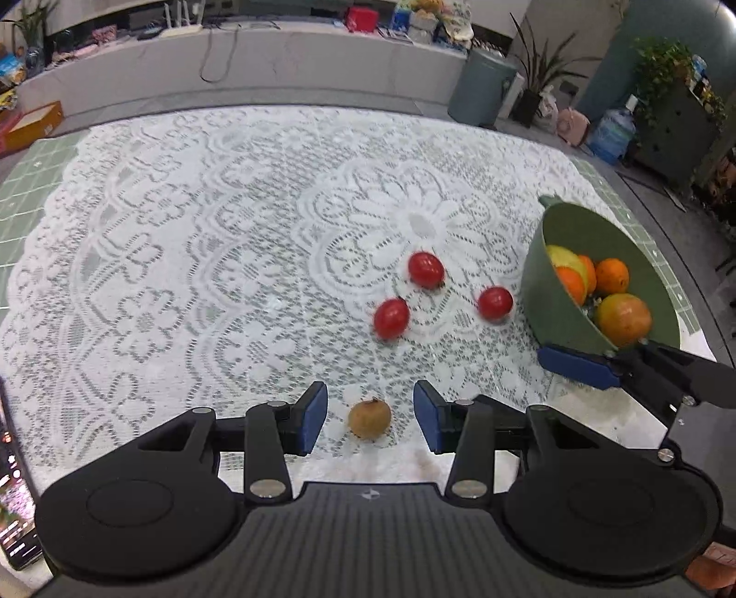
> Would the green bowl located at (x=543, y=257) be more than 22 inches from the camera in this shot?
No.
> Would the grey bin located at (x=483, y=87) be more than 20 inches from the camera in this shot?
Yes.
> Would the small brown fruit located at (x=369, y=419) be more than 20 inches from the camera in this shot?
No.
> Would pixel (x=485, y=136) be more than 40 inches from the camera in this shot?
No.
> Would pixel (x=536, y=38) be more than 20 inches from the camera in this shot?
Yes.
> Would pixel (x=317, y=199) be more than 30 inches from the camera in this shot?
No.
